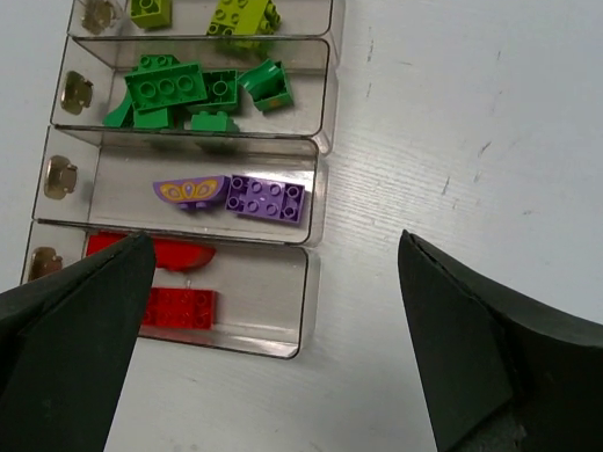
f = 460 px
Question: lateral offset of the red lego seen at (180,308) from the gripper fingers?
A. 3.4 inches to the left
B. 3.4 inches to the right
Answer: A

Question: How far ahead, along the approach direction, is the red lego seen at (180,308) from the gripper fingers?
A. 6.4 inches
B. 13.2 inches
C. 3.1 inches
Answer: C

